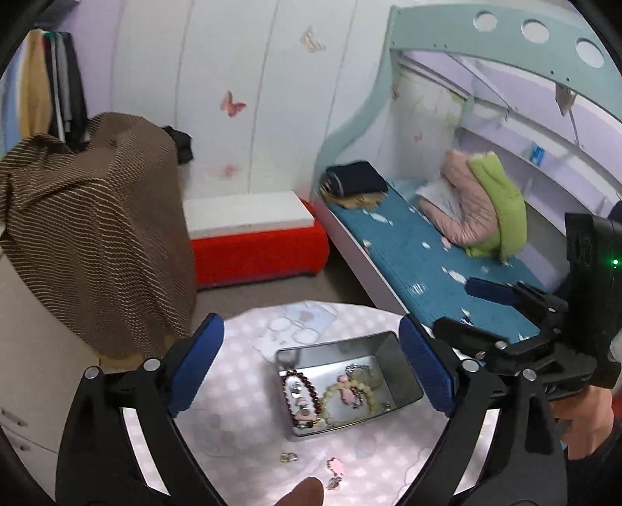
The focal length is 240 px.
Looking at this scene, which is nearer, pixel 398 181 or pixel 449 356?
pixel 449 356

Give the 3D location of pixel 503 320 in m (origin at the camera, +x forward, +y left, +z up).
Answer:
(0.748, -0.826, -0.302)

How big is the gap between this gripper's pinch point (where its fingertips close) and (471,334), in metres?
0.096

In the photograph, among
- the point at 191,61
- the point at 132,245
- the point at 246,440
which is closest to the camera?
the point at 246,440

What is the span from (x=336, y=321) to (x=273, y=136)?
3.463 ft

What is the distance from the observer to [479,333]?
0.350 feet

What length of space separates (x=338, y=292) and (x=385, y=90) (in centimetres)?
119.9

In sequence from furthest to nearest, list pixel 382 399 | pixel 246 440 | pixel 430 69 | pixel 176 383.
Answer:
pixel 430 69 > pixel 382 399 > pixel 246 440 > pixel 176 383

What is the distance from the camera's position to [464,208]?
1083 millimetres

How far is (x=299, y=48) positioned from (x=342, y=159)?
692 millimetres

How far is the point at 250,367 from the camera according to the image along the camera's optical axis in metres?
0.264

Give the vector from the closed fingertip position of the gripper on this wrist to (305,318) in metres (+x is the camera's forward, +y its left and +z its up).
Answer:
(0.207, 0.009, -0.064)

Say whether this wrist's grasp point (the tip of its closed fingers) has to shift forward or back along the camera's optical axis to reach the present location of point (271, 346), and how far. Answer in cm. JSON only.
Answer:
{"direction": "forward", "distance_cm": 16.2}

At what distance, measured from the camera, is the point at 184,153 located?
850 millimetres

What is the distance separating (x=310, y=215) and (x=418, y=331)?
1092 millimetres

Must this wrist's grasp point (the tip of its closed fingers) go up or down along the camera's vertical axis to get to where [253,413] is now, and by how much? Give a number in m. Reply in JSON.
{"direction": "down", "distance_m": 0.151}

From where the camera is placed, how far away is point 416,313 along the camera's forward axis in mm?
747

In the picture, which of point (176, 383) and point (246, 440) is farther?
point (246, 440)

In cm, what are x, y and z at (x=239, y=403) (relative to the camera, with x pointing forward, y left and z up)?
(22.5, 8.3, -17.6)

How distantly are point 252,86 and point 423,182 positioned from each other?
130.3cm

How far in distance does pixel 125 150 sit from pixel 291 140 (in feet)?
2.924

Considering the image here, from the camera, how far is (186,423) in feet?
0.615

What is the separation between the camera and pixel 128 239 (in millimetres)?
394

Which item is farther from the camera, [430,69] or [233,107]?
[430,69]

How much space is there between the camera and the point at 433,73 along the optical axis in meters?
1.071

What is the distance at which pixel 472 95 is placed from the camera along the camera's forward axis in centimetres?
123.6

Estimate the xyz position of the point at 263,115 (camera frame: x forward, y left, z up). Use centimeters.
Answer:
(101.8, 23.5, 65.6)
